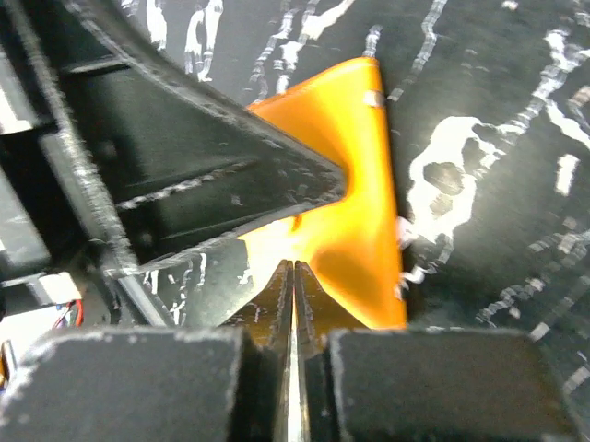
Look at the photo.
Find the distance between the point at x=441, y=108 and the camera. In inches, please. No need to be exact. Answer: 5 in
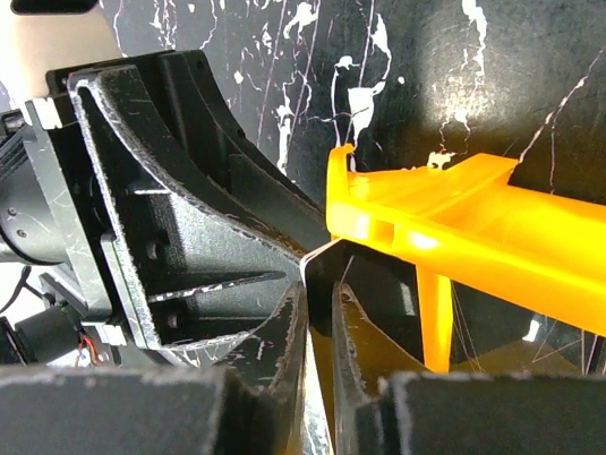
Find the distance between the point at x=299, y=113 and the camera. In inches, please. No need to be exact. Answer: 9 in
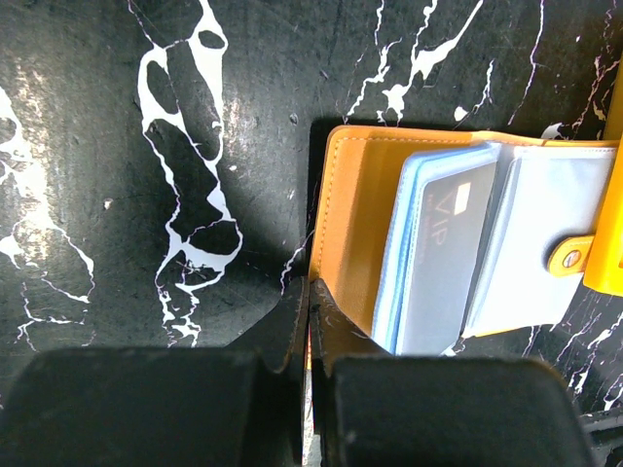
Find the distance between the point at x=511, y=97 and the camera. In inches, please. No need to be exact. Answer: 6 in
